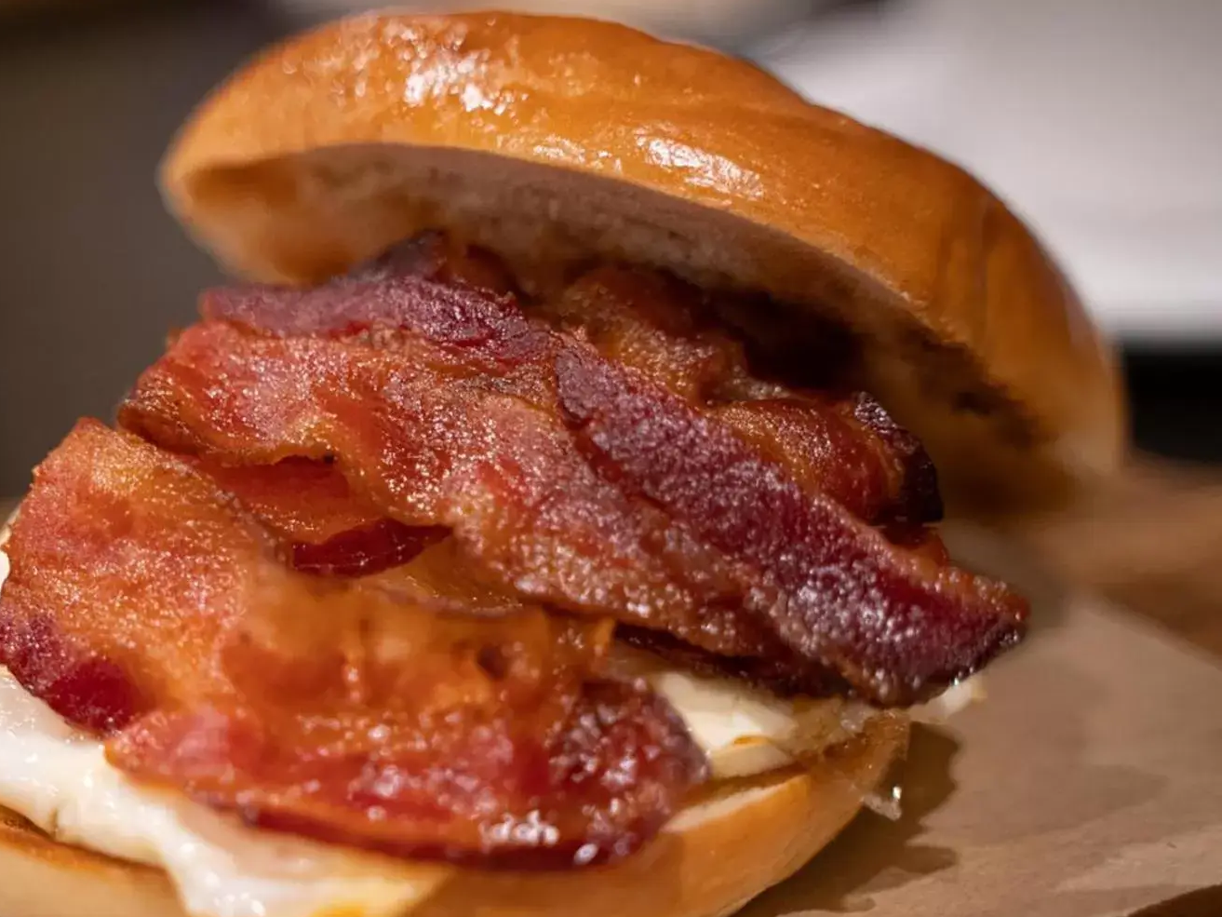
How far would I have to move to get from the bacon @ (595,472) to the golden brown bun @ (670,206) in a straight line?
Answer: 3 cm
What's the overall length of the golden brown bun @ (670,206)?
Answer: 11 cm
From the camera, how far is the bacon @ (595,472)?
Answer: 23 cm
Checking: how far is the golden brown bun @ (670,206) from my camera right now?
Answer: 24 cm
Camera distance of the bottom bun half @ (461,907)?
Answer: 22 cm
